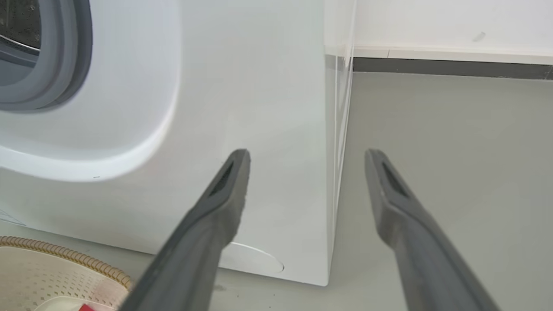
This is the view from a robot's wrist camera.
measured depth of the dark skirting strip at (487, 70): 694 millimeters
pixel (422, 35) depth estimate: 696 millimeters
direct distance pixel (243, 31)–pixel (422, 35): 713 millimeters
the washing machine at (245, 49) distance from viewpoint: 156 millimeters
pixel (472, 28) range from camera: 641 millimeters
